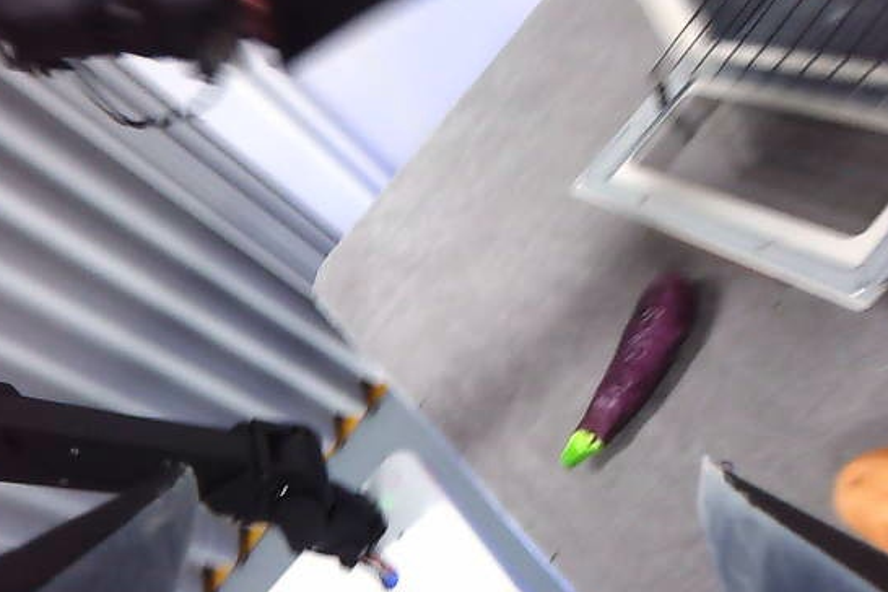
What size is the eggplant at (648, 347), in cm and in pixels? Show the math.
True size: about 14.9 cm
Opposite edges: (593, 455), (684, 279)
Size in the image = sqrt((684 - 593)^2 + (455 - 279)^2) = 198 px
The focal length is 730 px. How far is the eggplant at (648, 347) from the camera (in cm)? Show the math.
Distance = focal length * true size / size in the image = 730 * 14.9 / 198 = 54.9 cm
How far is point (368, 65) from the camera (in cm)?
150.3
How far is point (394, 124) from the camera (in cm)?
159.0
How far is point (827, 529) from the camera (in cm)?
10.6
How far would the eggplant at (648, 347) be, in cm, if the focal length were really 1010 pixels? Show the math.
Distance = focal length * true size / size in the image = 1010 * 14.9 / 198 = 76.0 cm
